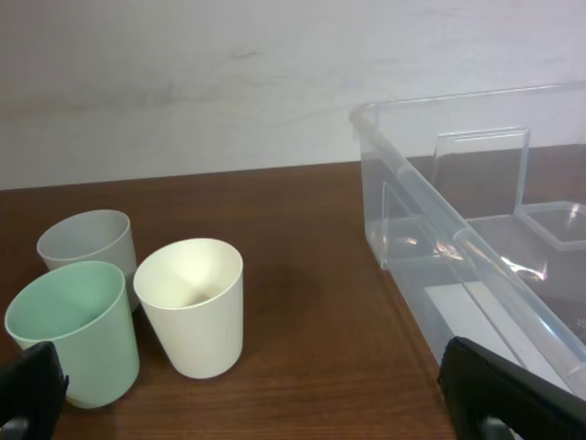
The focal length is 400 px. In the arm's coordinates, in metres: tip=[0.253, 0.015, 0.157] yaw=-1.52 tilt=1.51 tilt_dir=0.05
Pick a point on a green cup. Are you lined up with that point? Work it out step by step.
Green cup: pixel (68, 311)
Spot straight below the gripper: below the image
Offset right in the image ≈ -0.154 m
Offset up in the image ≈ 0.161 m
Image right, in the arm's axes = (cos(yaw), sin(yaw)) = (cos(-1.52), sin(-1.52)) = (0.051, -0.999)
Image up, in the arm's axes = (-sin(yaw), cos(yaw)) = (0.999, 0.051)
Move = offset right × image right + offset up × image up = -0.154 × (0.051, -0.999) + 0.161 × (0.999, 0.051) = (0.153, 0.162) m
Target = tip + move = (0.253, 0.015) + (0.153, 0.162) = (0.406, 0.177) m
Length of the move = √(0.153² + 0.162²) = 0.223 m
Lined up (within 0.02 m)? 0.223 ≥ 0.02, so no
